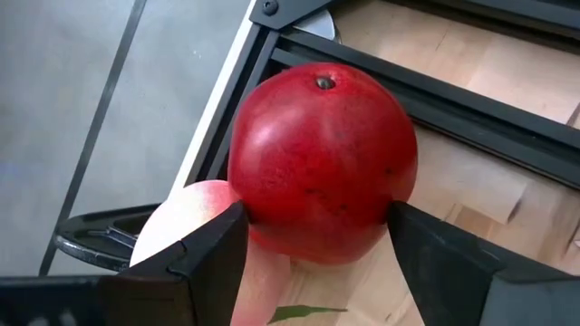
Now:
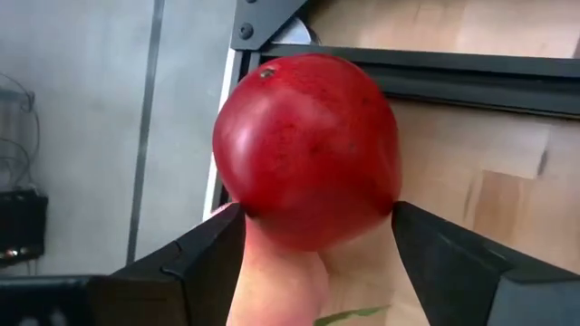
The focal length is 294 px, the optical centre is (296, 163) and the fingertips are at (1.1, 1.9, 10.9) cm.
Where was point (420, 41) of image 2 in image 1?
[438, 67]
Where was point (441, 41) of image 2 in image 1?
[457, 73]
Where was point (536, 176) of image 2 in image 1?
[506, 221]
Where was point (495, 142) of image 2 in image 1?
[479, 181]
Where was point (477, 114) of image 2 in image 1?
[470, 152]
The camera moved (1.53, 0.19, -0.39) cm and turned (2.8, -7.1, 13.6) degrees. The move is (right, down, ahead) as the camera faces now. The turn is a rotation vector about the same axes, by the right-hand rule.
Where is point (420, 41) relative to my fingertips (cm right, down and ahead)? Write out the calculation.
Same point in image 1: (438, 67)
Lens distortion: small
Without the rotation = (438, 67) rotated by (-2.8, 7.1, -13.6) degrees = (456, 41)
Parallax in x = 456 - 420 = 36 px
Pixels from centre = 456 - 296 = 160 px
Depth = (focal length · move right - pixels from centre · move ahead) / parallax = (294 · 1.53 - 160 · (-0.39)) / 36 = (449.82 - (-62.4)) / 36 = 512.22 / 36 = 14.2 cm
Right of the camera ≈ 6.1 cm
Down from the camera ≈ -6.0 cm
From the fingertips = (right, down, depth) - fingertips = (6.1, -6.0, 14.2) - (1.1, 1.9, 10.9) = (5.0, -7.9, 3.3) cm
Between the fingers? no
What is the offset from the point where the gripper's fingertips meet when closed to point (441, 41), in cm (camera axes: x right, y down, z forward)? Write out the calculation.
Same point in image 1: (457, 73)
Lens distortion: small
Without the rotation = (457, 73) rotated by (-2.8, 7.1, -13.6) degrees = (478, 41)
Parallax in x = 478 - 441 = 37 px
Pixels from centre = 478 - 296 = 182 px
Depth = (focal length · move right - pixels from centre · move ahead) / parallax = (294 · 1.53 - 182 · (-0.39)) / 37 = (449.82 - (-70.98)) / 37 = 520.8 / 37 = 14.1 cm
Right of the camera = (x - centre x) · depth / focal length = (441 - 296) · 14.1 / 294 = 7.0 cm
Down from the camera = (y - centre y) · depth / focal length = (41 - 163) · 14.1 / 294 = -5.9 cm
From the fingertips = (right, down, depth) - fingertips = (7.0, -5.9, 14.1) - (1.1, 1.9, 10.9) = (5.9, -7.8, 3.2) cm
Between the fingers? no
